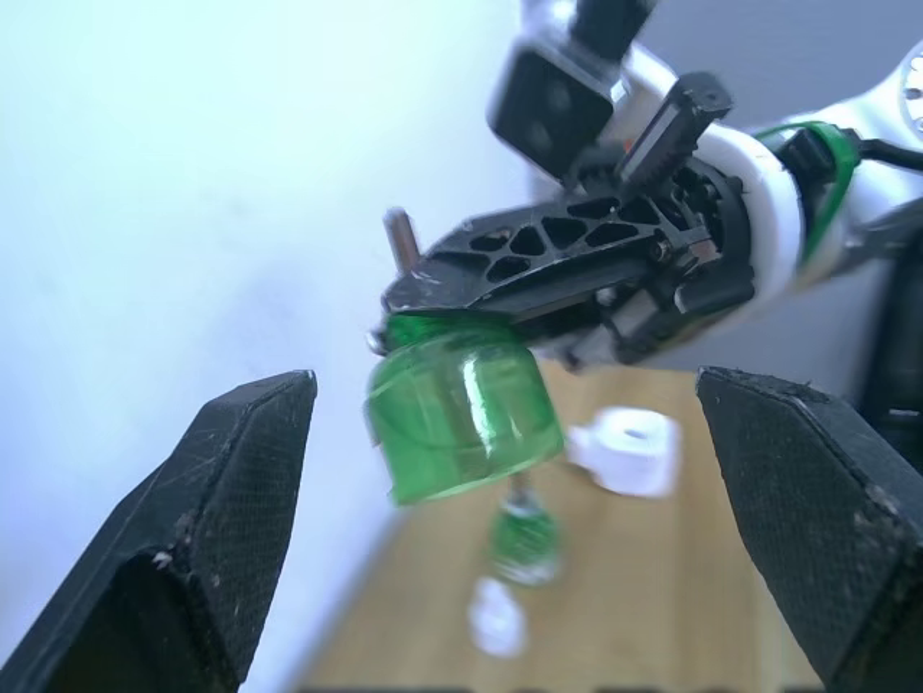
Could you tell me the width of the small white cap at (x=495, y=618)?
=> about 3.5 cm
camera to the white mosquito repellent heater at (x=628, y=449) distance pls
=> about 42.6 cm
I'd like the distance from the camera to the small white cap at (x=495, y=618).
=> about 35.2 cm
